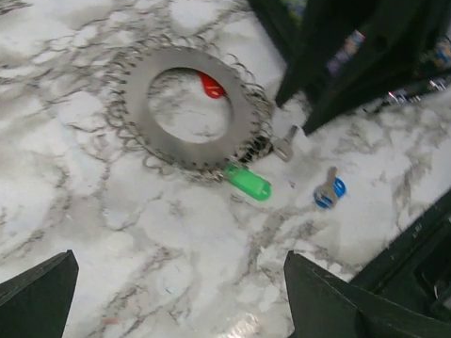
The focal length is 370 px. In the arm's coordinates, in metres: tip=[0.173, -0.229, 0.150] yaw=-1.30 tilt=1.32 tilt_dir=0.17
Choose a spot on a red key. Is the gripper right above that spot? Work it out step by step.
Red key: at (215, 91)
Where the gripper would land: (114, 315)
Offset right in the picture ~ 0.081 m
Offset up in the picture ~ 0.228 m
Picture right, in the arm's axes = (cos(yaw), sin(yaw)) = (cos(-1.30), sin(-1.30)) = (0.267, -0.964)
Picture up, in the arm's axes = (-sin(yaw), cos(yaw)) = (0.964, 0.267)
Move = offset right * picture right + offset up * picture up = 0.081 * (0.267, -0.964) + 0.228 * (0.964, 0.267) = (0.241, -0.017) m
New position = tip + move = (0.173, -0.229) + (0.241, -0.017) = (0.414, -0.246) m
Distance to move = sqrt(0.241**2 + (-0.017)**2) = 0.242 m
Lined up (within 0.02 m)? 0.242 >= 0.02, so no
